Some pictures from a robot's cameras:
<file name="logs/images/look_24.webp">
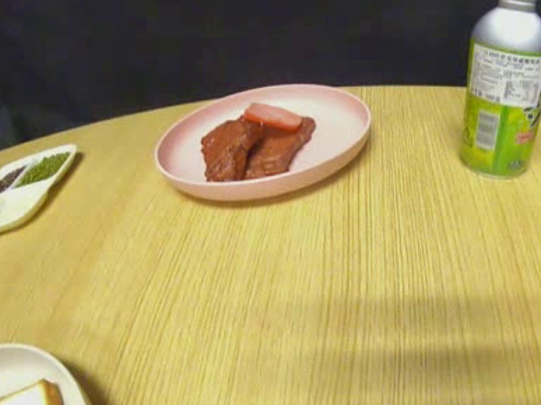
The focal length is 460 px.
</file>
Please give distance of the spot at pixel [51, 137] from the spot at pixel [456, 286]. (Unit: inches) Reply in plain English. Just about 26.2 inches.
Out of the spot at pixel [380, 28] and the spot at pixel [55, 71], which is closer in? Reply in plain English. The spot at pixel [380, 28] sits closer.
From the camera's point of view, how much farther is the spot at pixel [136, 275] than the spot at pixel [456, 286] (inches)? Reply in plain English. Something like 3.1 inches.
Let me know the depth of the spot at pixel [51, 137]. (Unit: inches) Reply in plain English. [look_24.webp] Roughly 27.0 inches.
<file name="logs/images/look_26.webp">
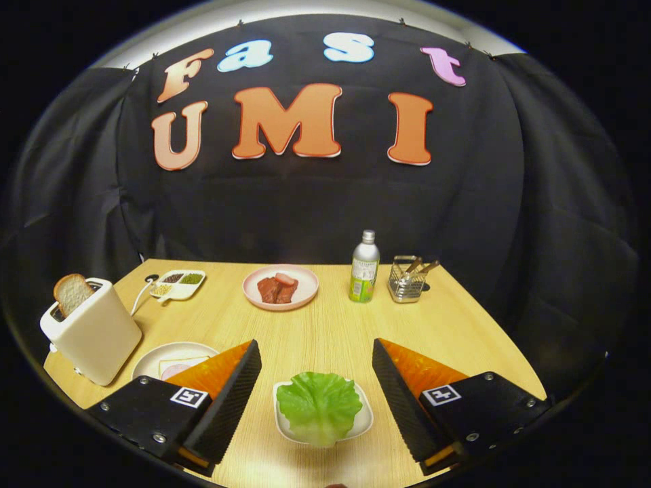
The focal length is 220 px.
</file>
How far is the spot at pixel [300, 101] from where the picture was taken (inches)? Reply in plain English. The depth is 22.7 inches.
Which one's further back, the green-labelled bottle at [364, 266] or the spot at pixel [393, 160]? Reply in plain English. The spot at pixel [393, 160], by depth.
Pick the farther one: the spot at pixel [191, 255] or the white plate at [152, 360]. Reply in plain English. The spot at pixel [191, 255] is further away.
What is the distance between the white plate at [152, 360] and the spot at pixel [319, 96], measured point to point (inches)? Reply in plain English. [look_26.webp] Looks like 35.5 inches.
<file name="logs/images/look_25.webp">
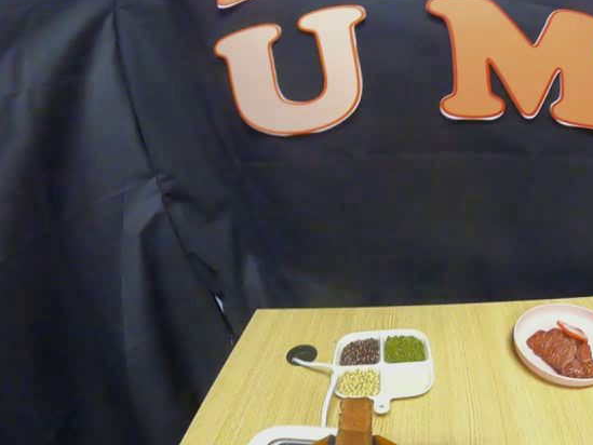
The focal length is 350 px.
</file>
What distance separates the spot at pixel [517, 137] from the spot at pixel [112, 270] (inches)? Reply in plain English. 36.2 inches
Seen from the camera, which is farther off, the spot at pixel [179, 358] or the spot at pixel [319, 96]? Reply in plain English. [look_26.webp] The spot at pixel [319, 96] is deeper.
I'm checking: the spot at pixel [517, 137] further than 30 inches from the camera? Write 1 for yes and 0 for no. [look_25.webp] 0
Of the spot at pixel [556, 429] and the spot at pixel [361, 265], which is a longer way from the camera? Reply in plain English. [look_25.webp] Probably the spot at pixel [361, 265].
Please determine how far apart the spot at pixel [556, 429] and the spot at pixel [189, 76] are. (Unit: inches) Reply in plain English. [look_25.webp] Approximately 41.2 inches.
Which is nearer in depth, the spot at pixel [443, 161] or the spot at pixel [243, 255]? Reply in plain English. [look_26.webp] The spot at pixel [443, 161], by the look of it.
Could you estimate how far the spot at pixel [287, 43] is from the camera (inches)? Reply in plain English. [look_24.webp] Looks like 25.0 inches.
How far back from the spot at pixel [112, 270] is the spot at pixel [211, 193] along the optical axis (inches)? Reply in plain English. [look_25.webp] The gap is 5.3 inches.
